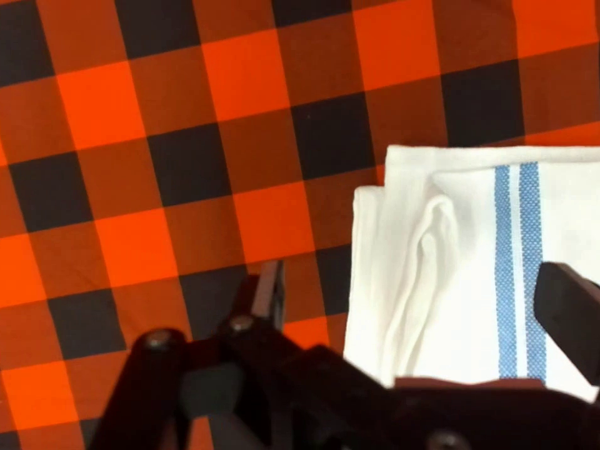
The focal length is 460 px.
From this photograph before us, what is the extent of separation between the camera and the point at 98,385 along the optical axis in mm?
290

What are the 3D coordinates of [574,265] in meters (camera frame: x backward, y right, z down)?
(-0.231, 0.142, 0.021)

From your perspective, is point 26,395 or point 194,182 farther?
point 26,395

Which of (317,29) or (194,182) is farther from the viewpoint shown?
(194,182)

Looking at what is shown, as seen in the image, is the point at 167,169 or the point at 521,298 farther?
the point at 167,169

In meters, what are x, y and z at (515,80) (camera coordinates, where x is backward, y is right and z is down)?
(-0.234, 0.112, -0.075)

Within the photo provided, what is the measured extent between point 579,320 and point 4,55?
11.75 inches

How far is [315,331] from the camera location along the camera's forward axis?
0.887ft

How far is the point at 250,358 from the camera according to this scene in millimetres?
104

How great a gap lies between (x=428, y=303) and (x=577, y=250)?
0.264 ft

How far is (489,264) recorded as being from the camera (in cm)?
23.9

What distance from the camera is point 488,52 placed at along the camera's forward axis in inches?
9.18

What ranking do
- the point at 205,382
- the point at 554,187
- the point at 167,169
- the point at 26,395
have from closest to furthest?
1. the point at 205,382
2. the point at 554,187
3. the point at 167,169
4. the point at 26,395

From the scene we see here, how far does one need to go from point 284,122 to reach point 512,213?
0.423ft

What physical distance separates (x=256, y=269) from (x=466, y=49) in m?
0.165

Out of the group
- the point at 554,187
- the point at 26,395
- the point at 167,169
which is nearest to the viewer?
the point at 554,187

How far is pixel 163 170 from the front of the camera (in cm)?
26.1

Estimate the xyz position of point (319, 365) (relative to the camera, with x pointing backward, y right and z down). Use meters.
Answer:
(-0.093, 0.004, 0.029)

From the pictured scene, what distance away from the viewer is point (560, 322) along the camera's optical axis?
0.467 feet

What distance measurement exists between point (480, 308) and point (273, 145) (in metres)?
0.143

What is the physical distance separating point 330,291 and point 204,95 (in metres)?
0.130

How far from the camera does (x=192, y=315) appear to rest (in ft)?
0.906

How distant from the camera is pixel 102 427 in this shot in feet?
0.275
